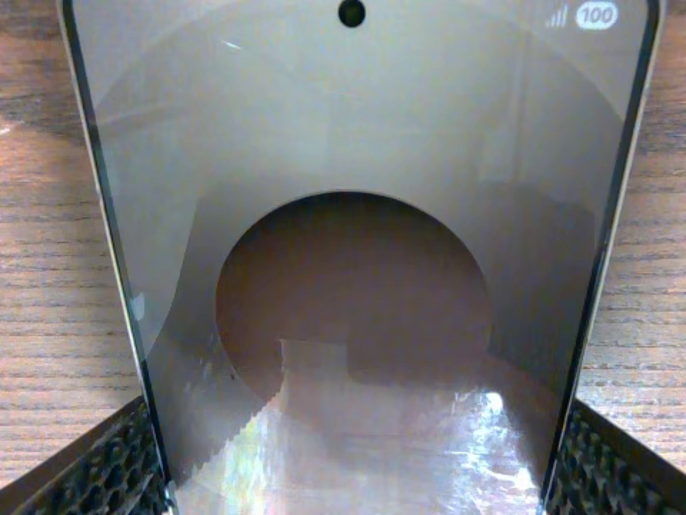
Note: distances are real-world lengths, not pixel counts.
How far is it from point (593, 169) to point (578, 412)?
4.2 cm

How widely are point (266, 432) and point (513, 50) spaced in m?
0.081

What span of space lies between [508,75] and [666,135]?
0.030 metres

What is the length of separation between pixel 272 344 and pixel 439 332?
3.1 cm

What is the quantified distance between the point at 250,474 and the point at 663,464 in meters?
0.076

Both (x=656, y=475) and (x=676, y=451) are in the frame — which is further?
(x=676, y=451)

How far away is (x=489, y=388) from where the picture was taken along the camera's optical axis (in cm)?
8.7

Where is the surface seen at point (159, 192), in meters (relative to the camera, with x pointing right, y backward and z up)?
(-0.029, -0.076, 0.010)

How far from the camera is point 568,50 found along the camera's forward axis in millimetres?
62

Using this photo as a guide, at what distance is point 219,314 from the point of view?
0.280 ft

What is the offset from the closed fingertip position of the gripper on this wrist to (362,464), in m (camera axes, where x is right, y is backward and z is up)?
(0.000, -0.001, -0.009)

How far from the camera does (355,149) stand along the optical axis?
0.070 m

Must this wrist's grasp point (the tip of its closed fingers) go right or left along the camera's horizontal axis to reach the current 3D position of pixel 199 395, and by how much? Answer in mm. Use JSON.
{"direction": "left", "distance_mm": 33}

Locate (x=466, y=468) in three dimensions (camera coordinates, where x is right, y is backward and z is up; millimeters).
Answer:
(25, -92, -43)

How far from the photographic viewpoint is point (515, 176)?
0.070 metres

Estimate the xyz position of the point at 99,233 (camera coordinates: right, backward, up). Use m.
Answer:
(-0.043, -0.083, 0.004)

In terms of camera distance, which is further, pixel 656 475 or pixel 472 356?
pixel 472 356

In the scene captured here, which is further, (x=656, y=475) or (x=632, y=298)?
(x=632, y=298)

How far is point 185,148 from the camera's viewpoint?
0.235ft

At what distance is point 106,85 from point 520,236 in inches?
2.66

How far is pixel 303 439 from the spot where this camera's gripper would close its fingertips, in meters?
0.013

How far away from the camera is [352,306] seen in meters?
0.084

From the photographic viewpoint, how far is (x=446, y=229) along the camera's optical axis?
75 mm

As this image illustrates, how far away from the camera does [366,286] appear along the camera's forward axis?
0.269 feet
